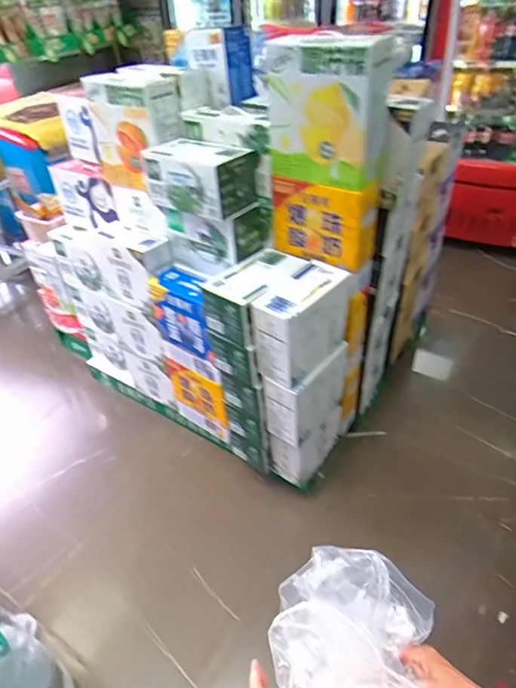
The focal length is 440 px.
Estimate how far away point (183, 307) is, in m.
1.38
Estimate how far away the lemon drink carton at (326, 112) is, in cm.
99.4
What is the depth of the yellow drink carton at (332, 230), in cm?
117.7
